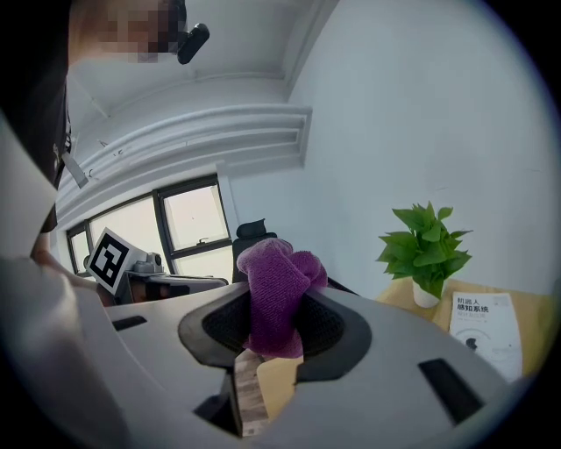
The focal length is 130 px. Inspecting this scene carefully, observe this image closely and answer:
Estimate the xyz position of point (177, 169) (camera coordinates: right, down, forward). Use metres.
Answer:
(-1.159, -0.584, 1.261)

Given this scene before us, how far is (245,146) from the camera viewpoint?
1.461 meters

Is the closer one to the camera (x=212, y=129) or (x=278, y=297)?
(x=278, y=297)

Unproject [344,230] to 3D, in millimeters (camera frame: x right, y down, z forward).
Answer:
(644, 98, 1200)

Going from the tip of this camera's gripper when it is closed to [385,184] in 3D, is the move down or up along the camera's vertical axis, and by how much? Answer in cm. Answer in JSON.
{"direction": "up", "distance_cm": 27.9}

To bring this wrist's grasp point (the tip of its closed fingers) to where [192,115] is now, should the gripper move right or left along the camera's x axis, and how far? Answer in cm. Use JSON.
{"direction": "left", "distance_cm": 70.7}

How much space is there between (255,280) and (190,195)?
192.4 centimetres

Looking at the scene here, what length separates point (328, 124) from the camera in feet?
3.227

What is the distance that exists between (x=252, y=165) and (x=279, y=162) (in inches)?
13.60

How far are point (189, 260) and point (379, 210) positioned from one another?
2132 mm

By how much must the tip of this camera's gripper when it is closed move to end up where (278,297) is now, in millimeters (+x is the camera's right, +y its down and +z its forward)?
(7, -3, -29)

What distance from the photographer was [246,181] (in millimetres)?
1492

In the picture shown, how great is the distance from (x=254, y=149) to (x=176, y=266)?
6.117 feet

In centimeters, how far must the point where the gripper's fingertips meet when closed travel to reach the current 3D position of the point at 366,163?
102.0

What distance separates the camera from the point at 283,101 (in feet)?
4.845

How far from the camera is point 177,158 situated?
1.226m

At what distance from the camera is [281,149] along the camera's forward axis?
1.607 meters

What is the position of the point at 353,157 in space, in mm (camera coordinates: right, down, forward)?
(576, -475, 866)

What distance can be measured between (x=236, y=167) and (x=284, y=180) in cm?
60.1

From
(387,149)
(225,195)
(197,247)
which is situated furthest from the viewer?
(197,247)

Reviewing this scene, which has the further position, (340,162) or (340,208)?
(340,208)

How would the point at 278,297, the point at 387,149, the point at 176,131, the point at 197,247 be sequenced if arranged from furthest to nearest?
the point at 197,247 → the point at 176,131 → the point at 387,149 → the point at 278,297

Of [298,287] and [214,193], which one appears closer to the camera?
[298,287]

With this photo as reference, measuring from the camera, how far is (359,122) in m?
0.702

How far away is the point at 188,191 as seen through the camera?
1.560m

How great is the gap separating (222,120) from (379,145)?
129.3cm

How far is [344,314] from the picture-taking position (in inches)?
2.21
